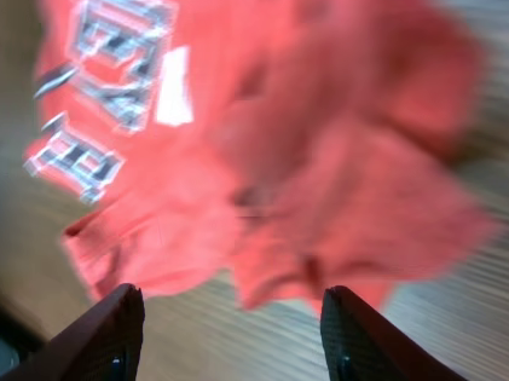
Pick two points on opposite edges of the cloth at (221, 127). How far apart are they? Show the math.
True span ≈ 21.0 cm
Endpoints: (42, 127), (463, 127)
Span in the image = 463 - 42 = 421 px
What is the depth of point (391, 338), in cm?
6.6
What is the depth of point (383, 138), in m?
0.185
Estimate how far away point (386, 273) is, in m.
0.201
